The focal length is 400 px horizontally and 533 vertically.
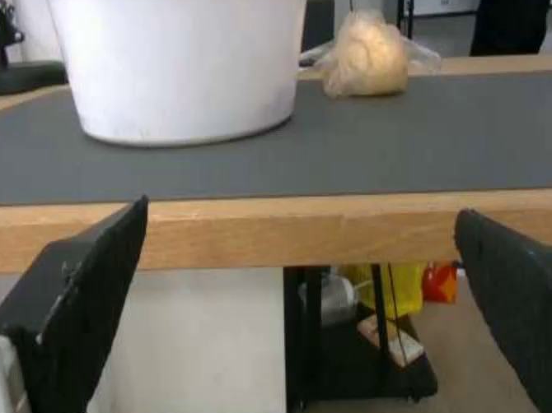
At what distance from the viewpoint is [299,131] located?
33.6 centimetres

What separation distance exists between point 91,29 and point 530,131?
333 millimetres

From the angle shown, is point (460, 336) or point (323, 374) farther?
point (460, 336)

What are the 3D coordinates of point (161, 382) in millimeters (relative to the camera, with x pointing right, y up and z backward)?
(-312, -360, -1067)

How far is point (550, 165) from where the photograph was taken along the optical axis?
0.249m

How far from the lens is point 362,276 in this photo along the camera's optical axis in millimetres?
1484

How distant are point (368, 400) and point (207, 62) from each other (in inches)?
43.63

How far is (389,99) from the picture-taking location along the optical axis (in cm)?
43.3

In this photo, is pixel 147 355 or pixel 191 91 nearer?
pixel 191 91

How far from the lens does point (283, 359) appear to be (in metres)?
1.056

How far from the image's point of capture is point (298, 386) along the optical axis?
1163 mm

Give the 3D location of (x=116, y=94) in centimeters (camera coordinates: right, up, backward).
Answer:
(-11.6, 6.1, -28.9)

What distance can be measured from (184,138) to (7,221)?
124 millimetres

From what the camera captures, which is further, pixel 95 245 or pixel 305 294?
pixel 305 294

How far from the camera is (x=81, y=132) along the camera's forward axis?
0.361m

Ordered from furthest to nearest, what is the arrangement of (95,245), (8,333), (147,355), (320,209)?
1. (147,355)
2. (320,209)
3. (95,245)
4. (8,333)

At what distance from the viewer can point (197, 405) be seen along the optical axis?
108.8 cm

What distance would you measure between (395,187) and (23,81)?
63.5cm

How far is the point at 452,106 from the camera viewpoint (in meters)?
0.398

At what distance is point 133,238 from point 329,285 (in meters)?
1.309

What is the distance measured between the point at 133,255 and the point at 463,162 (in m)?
0.217

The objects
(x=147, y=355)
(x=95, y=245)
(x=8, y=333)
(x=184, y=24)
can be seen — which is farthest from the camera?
(x=147, y=355)

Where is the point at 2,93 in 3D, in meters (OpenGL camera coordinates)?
(-0.432, 0.134, -0.621)
